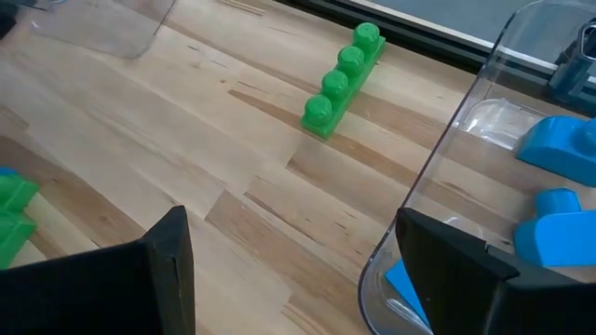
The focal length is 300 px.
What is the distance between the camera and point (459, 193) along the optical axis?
0.279 meters

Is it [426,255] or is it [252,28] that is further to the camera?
[252,28]

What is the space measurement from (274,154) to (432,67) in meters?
0.193

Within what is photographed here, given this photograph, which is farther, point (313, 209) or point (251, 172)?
point (251, 172)

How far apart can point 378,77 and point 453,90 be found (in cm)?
7.8

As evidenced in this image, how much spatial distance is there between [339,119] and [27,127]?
1.364 feet

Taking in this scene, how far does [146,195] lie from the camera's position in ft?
1.105

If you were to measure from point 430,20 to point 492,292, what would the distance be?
1.109 ft

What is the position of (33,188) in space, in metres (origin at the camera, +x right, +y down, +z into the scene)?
(-0.329, 0.025, 0.363)

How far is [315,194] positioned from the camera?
30.3 centimetres

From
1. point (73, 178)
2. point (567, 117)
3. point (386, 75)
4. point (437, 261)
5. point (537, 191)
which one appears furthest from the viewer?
point (73, 178)

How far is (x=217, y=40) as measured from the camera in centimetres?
38.9

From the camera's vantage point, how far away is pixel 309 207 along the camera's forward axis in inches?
11.82

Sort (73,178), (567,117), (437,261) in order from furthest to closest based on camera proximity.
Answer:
1. (73,178)
2. (567,117)
3. (437,261)

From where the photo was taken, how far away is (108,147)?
36.7 centimetres

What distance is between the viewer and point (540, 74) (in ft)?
0.934

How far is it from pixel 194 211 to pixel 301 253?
0.406 ft

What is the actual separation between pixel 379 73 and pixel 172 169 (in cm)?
25.5

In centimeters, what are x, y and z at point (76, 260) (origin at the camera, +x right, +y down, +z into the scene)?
(-3.5, 1.4, 4.6)

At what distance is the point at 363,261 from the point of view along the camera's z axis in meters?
0.276

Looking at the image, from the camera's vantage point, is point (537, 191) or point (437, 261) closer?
point (437, 261)

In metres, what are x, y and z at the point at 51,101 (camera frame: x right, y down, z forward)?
(-0.344, -0.090, 0.408)

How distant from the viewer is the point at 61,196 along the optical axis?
0.357m
